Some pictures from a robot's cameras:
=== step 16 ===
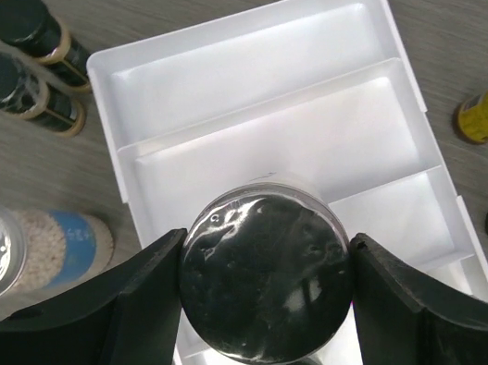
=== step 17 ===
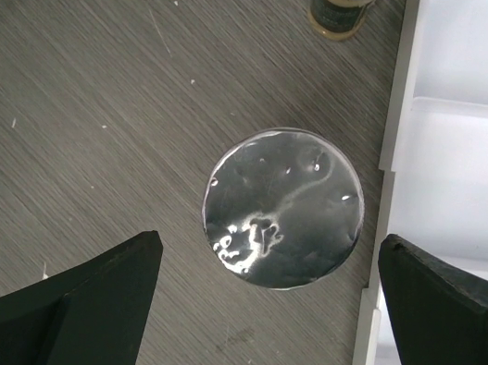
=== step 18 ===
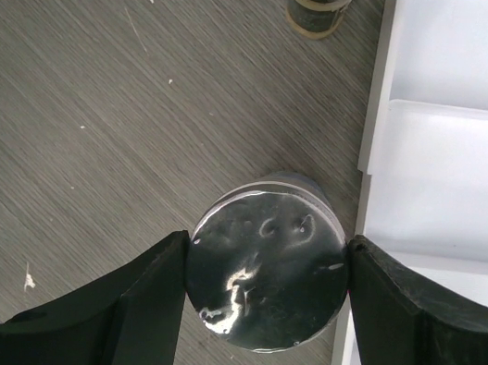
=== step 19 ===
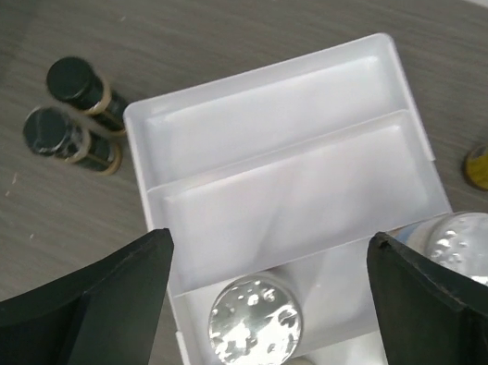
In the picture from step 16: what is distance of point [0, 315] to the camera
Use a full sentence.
Point [0, 315] sits 37.5 cm from the camera.
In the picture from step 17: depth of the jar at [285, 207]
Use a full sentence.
The photo places the jar at [285, 207] at a depth of 13.7 cm.
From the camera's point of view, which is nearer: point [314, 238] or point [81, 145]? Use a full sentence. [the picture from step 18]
Comparing how far point [314, 238] and point [81, 145] are from the camera, the nearer is point [314, 238].
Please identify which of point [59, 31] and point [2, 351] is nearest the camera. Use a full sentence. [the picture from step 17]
The nearer to the camera, of point [59, 31] and point [2, 351], is point [2, 351].
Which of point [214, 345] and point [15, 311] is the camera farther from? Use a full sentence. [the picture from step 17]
Comparing point [214, 345] with point [15, 311], the object at greater depth is point [214, 345].
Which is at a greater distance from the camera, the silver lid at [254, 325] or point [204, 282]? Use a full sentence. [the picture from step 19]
Of the silver lid at [254, 325] and point [204, 282], the one sitting further away is point [204, 282].
